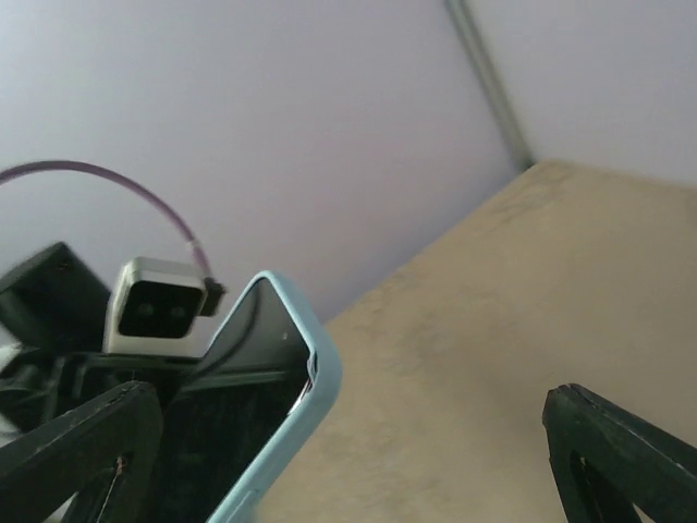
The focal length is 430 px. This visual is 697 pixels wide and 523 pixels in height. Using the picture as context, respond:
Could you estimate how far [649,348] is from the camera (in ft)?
1.39

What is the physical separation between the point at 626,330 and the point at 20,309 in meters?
0.54

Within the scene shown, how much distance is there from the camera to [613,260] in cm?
52.7

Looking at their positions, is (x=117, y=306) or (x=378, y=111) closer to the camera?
(x=117, y=306)

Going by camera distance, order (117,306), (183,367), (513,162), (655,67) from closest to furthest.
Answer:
(117,306), (183,367), (655,67), (513,162)

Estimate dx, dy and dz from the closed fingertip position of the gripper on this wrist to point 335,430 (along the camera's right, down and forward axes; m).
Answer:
(-0.018, 0.198, 0.479)

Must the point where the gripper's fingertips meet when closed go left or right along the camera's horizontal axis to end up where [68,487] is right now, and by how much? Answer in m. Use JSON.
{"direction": "left", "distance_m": 0.046}

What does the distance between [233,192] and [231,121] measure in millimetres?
111

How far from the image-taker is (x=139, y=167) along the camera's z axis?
645mm

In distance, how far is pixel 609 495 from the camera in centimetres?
8.0

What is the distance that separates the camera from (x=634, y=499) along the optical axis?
0.07m

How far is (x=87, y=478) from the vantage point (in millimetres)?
73

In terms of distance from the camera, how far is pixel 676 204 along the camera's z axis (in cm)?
53.8

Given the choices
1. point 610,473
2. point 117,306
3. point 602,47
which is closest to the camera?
point 610,473

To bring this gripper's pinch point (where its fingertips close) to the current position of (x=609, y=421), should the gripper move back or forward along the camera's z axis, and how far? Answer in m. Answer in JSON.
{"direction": "back", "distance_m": 0.022}

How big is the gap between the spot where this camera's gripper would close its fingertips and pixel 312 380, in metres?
0.04

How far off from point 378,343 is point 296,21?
50.4 centimetres

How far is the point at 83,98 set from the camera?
59.1cm

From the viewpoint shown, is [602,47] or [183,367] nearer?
[183,367]

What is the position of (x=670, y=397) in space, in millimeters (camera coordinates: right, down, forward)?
(290, 124, 380)

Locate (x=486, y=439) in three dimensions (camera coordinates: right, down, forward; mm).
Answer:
(145, 190, 447)

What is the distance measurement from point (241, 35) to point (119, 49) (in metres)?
0.17

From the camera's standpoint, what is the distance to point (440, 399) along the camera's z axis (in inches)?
20.38

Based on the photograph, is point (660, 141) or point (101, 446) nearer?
point (101, 446)

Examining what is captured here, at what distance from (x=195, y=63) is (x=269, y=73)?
0.352 feet

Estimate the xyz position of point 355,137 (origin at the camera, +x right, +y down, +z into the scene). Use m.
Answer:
(0.012, -0.206, 0.726)

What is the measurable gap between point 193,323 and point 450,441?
335 mm
